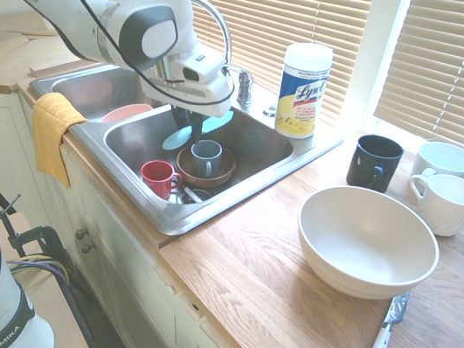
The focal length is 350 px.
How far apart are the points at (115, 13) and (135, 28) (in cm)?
4.1
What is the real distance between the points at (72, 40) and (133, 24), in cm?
12.2
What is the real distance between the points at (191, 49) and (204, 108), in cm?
10.8
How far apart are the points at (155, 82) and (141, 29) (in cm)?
21.2
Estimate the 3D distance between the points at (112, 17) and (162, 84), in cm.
20.3
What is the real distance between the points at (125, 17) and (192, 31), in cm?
14.3
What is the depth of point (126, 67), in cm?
51.7
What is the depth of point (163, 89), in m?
0.67
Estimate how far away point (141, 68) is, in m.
0.51
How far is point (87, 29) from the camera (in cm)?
50.8
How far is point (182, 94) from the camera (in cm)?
64.9
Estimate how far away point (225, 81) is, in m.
0.61
